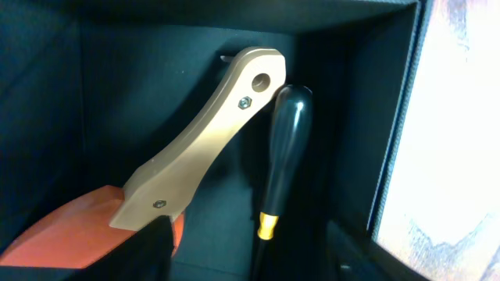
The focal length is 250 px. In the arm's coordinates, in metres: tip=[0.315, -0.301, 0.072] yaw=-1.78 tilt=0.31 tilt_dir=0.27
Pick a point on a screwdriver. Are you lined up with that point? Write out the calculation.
Screwdriver: at (292, 115)
Where the gripper would land: (263, 184)
Gap right in the picture ≈ 0.015 m
Gap up in the picture ≈ 0.040 m
Picture right, in the arm's axes = (cos(yaw), sin(yaw)) = (cos(-1.78), sin(-1.78)) = (-0.208, -0.978)
Picture up, in the arm's axes = (-sin(yaw), cos(yaw)) = (0.978, -0.208)
Move = gap right × picture right + gap up × picture up = 0.015 × (-0.208, -0.978) + 0.040 × (0.978, -0.208) = (0.036, -0.023) m
Target = tip + move = (0.315, -0.301) + (0.036, -0.023) = (0.351, -0.324) m
Distance to move = √(0.036² + (-0.023)²) = 0.043 m
Lined up (within 0.02 m)? 0.043 ≥ 0.02, so no
